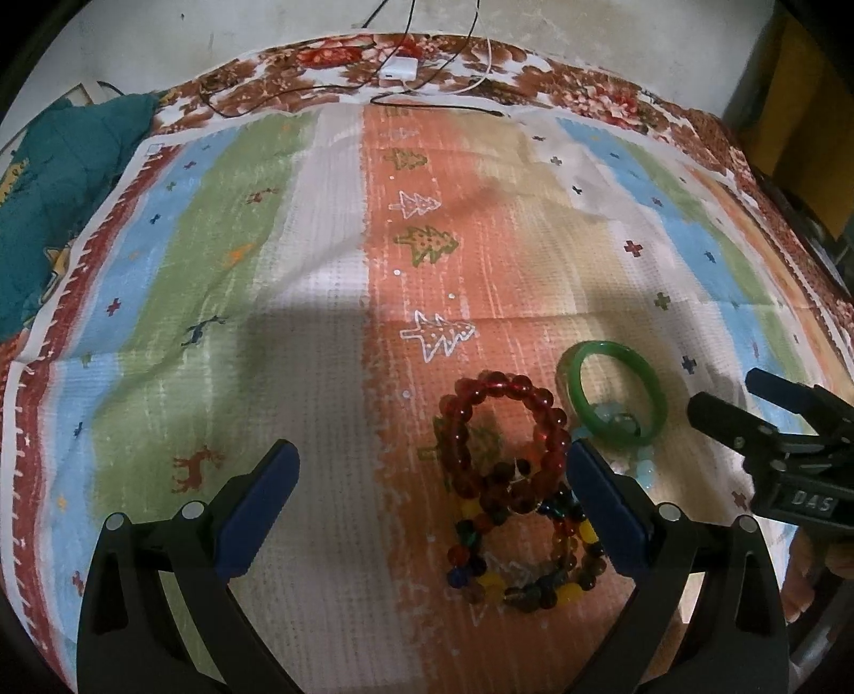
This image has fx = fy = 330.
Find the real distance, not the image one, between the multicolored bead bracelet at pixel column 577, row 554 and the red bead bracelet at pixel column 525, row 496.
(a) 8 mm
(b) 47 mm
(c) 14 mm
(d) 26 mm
(b)
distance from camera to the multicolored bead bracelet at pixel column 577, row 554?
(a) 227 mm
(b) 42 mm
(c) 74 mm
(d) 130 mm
(d)
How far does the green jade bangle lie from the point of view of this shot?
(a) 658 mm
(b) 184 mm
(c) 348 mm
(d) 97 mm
(b)
